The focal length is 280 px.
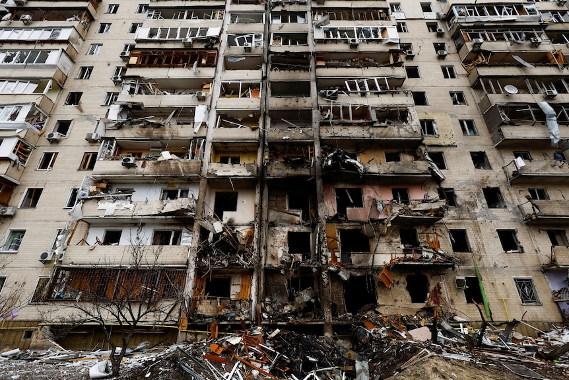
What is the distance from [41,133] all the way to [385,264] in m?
26.8

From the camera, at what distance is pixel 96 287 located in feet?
51.4

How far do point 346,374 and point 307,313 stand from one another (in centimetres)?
575

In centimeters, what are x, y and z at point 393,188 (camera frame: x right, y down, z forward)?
(772, -9, 1948)

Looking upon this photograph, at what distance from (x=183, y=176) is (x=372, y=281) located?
1375cm

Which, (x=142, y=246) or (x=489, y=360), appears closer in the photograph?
(x=489, y=360)

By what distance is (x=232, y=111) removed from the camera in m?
21.2

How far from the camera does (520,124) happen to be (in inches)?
794

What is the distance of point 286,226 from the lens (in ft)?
59.7

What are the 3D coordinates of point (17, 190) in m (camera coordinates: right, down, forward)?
(-18.83, 0.00, 19.45)

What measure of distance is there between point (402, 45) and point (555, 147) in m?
14.4

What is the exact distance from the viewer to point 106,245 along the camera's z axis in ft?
55.1

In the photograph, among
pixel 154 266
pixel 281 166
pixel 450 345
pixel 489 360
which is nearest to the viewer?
pixel 489 360

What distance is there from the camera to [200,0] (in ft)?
86.9

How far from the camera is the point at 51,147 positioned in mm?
20922

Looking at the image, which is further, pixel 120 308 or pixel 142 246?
pixel 142 246

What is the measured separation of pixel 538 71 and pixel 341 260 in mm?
22756

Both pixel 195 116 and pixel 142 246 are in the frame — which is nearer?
pixel 142 246

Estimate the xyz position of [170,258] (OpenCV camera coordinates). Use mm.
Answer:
(-6670, 4021, 16156)

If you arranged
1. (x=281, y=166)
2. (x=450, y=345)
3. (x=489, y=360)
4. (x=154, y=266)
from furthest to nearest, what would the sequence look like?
(x=281, y=166) → (x=154, y=266) → (x=450, y=345) → (x=489, y=360)

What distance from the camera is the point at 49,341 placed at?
576 inches

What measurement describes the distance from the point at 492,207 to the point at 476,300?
6675 millimetres

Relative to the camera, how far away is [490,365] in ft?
28.5
